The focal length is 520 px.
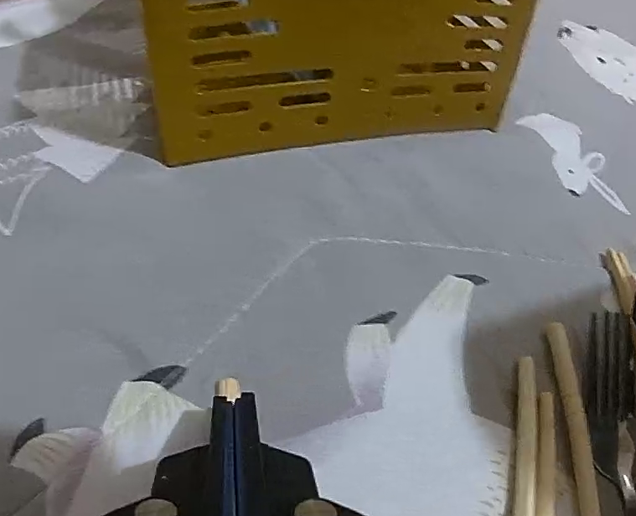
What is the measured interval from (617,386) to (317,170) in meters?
0.131

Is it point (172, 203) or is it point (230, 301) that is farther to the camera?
point (172, 203)

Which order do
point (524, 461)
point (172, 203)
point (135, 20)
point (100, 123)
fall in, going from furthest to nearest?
point (135, 20), point (100, 123), point (172, 203), point (524, 461)

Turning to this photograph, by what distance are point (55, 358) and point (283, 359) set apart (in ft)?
0.215

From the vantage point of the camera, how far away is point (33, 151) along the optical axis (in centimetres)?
18.2

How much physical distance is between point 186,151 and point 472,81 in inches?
4.66

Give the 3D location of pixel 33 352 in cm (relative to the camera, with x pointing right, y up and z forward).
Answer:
(-8.2, -2.7, 13.2)

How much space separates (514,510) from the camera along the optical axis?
120 mm

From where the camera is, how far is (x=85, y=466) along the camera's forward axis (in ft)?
0.378

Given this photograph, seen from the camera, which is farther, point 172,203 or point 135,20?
point 135,20

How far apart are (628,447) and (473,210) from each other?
100mm

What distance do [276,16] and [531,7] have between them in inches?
4.17

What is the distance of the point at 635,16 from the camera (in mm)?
379

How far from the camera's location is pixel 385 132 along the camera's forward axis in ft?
0.678

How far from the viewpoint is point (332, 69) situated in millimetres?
177

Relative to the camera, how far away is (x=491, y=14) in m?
0.177

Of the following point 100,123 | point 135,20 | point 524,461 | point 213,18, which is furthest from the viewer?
point 135,20

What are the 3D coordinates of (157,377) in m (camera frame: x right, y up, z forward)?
(-0.043, -0.033, 0.133)

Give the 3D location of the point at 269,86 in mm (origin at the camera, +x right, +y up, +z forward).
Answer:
(-16, 60, 174)

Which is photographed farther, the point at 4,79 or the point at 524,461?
the point at 4,79

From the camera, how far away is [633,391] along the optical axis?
0.477 ft

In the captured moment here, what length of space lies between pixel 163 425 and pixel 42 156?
0.122 metres

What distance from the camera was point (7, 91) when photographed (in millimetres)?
204
